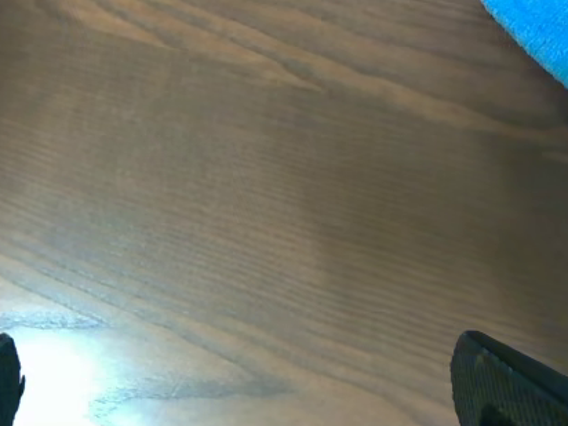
(1) Report the depth value at the spot at pixel (102, 422). Roughly is fine.
Solution: 24 centimeters
(2) How far is the spot at pixel (465, 352) away from the spot at pixel (102, 422)? Roughly is fine.
Solution: 23 centimeters
(3) Has the spot at pixel (465, 352) got more than 20 centimeters of space between it and the camera? (Y/N)
Solution: N
(4) Next, the distance between the spot at pixel (434, 270) and the spot at pixel (258, 174). Roughly is fine.
Solution: 12 centimeters
